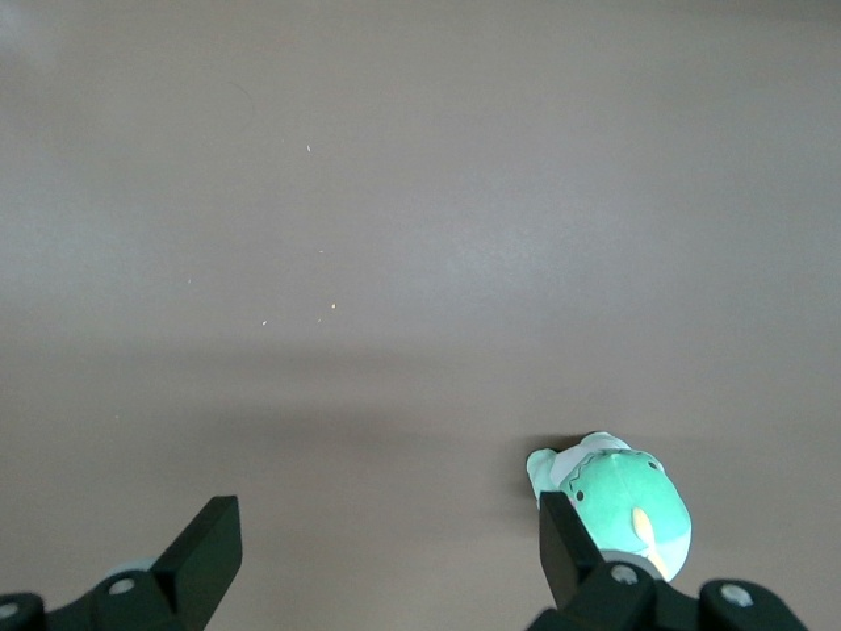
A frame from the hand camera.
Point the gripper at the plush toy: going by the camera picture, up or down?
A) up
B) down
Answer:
B)
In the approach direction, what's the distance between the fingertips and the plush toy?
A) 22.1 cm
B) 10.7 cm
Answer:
A)
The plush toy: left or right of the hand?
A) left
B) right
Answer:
B)
